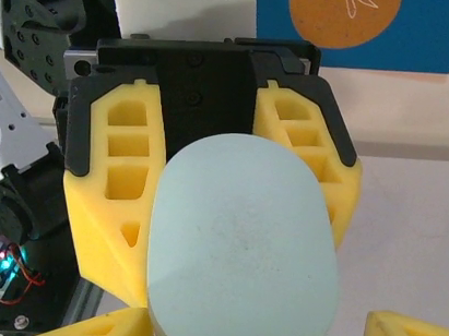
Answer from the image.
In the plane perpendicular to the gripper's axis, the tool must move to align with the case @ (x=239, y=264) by 0 cm to the left and 2 cm up.
